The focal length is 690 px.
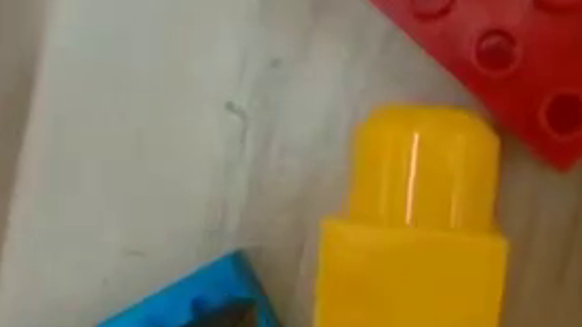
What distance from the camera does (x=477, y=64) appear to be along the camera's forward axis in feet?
0.381

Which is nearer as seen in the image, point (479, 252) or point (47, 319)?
point (479, 252)

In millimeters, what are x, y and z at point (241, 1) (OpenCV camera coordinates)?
(-9, -33, 148)

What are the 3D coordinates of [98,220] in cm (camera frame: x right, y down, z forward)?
(-4.1, 1.3, 15.8)

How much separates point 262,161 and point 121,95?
0.110 feet

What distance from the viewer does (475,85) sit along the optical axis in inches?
4.69

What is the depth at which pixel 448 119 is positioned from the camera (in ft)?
0.380

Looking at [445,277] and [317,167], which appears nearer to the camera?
[445,277]

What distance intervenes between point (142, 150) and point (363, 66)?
2.02 inches

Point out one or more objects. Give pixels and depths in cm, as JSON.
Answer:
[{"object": "small yellow plastic block", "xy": [410, 287], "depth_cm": 11.1}, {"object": "wooden tabletop", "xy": [106, 140], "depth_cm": 15.7}]

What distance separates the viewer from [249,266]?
0.491ft

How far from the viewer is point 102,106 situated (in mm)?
156

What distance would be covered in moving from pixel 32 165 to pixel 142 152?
0.025 m

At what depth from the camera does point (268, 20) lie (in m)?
0.147

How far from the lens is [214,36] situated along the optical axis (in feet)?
0.491

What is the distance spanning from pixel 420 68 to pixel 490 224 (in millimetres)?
40

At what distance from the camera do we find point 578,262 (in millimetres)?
134

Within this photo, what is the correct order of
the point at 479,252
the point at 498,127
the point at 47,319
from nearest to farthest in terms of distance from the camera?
the point at 479,252
the point at 498,127
the point at 47,319
